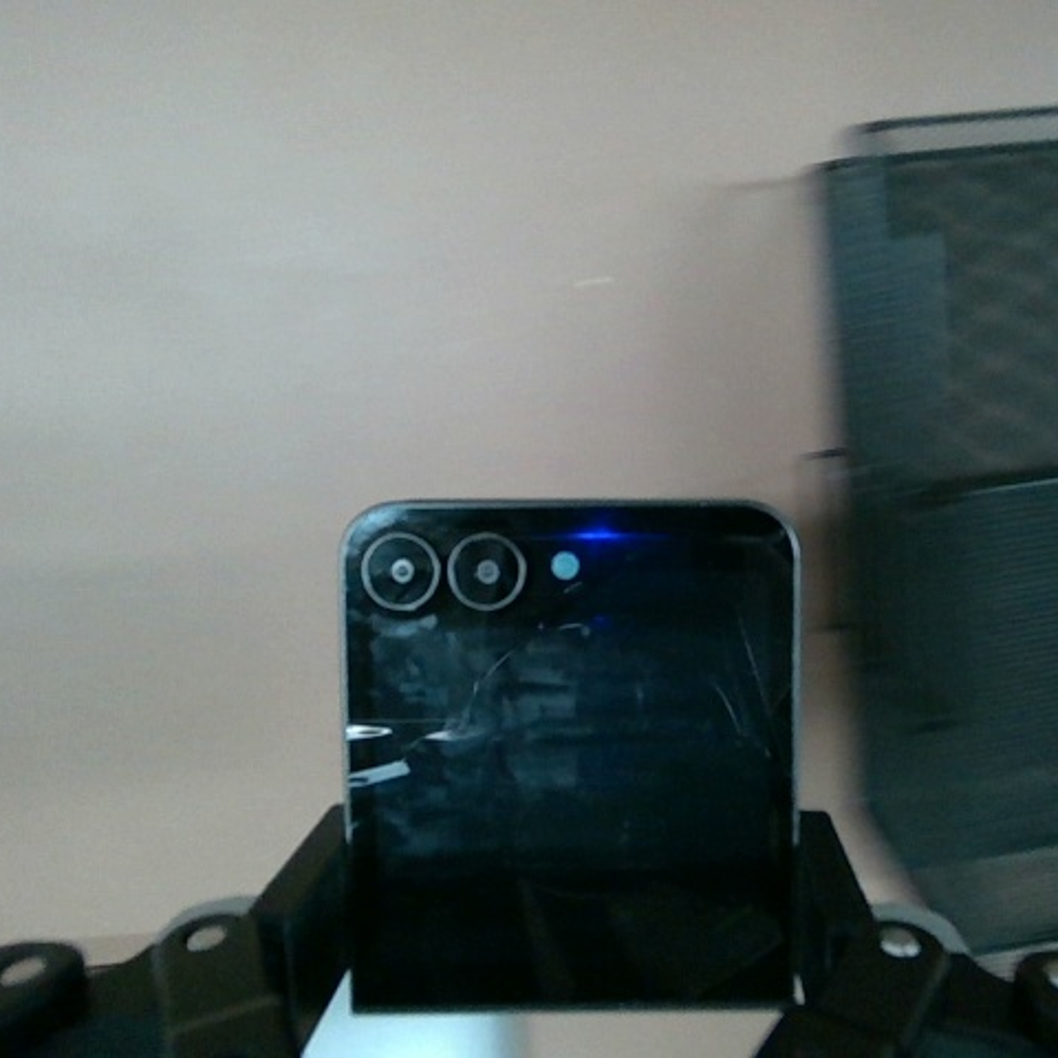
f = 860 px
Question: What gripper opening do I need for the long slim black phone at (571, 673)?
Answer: Approximately 0.073 meters.

